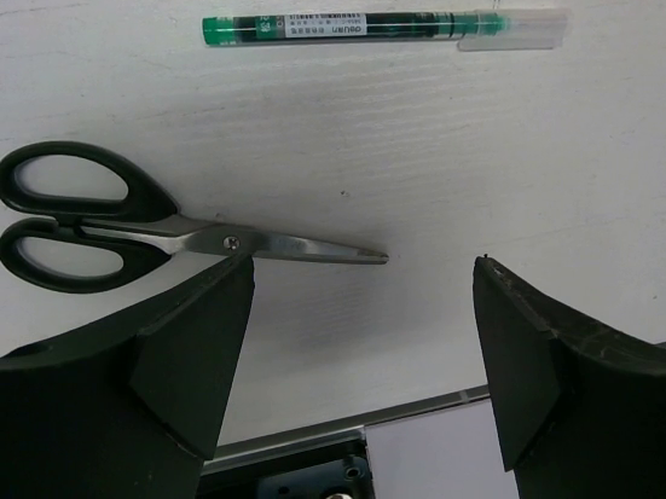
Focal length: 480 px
Please report the left/right offset of the scissors at <140, 227> from the gripper.
Answer: Left: 91 mm
In this picture, the green pen at <481, 28> is left of the gripper or right?
Answer: Right
The scissors at <140, 227>: how far in front of the fingers, along the direction the hand points?
Answer: ~35 mm
